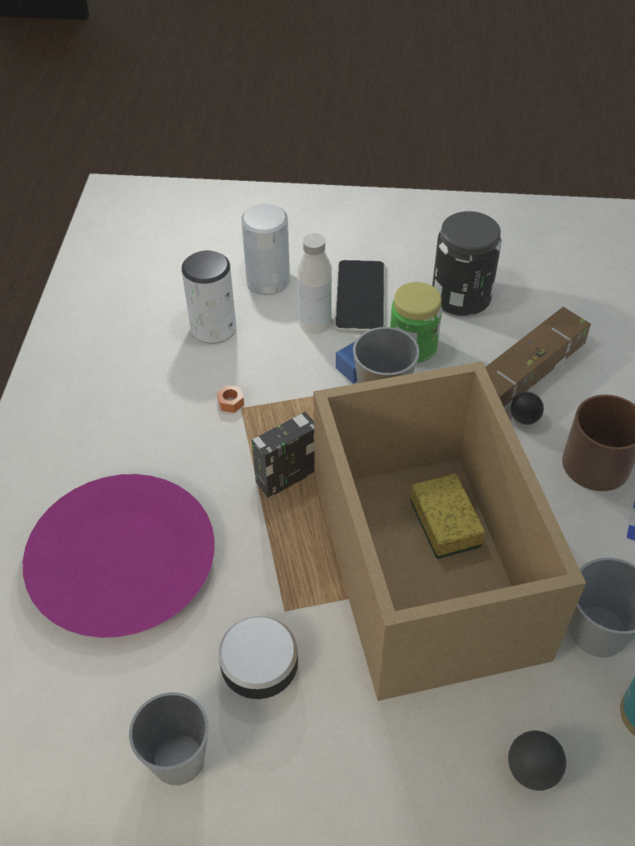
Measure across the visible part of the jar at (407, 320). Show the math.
Real size ≈ 6.7 cm
Edges: (390, 318), (440, 324)
Apparent size = sqrt((440 - 390)^2 + (324 - 318)^2) = 50 px
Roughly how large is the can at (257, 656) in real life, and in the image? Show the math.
Real size ≈ 8.8 cm
Edges: (253, 616), (263, 698)
Apparent size = sqrt((263 - 253)^2 + (698 - 616)^2) = 83 px
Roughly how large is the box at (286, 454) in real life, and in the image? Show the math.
Real size ≈ 8.2 cm
Edges: (255, 471), (313, 440)
Apparent size = sqrt((313 - 255)^2 + (471 - 440)^2) = 66 px
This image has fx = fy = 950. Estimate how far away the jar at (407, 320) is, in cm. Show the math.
Distance = focal length * real size / apparent size = 950 * 6.7 / 50 = 127.3 cm
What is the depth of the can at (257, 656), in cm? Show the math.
Distance = focal length * real size / apparent size = 950 * 8.8 / 83 = 100.7 cm
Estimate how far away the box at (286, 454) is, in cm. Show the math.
Distance = focal length * real size / apparent size = 950 * 8.2 / 66 = 118.0 cm
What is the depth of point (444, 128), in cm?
280.8
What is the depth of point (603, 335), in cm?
136.7
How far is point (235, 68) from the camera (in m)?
3.03
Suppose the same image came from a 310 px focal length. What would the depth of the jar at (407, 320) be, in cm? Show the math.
Distance = focal length * real size / apparent size = 310 * 6.7 / 50 = 41.5 cm
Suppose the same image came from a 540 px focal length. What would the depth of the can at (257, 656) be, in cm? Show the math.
Distance = focal length * real size / apparent size = 540 * 8.8 / 83 = 57.3 cm
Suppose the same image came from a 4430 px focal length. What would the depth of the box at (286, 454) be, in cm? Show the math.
Distance = focal length * real size / apparent size = 4430 * 8.2 / 66 = 550.4 cm
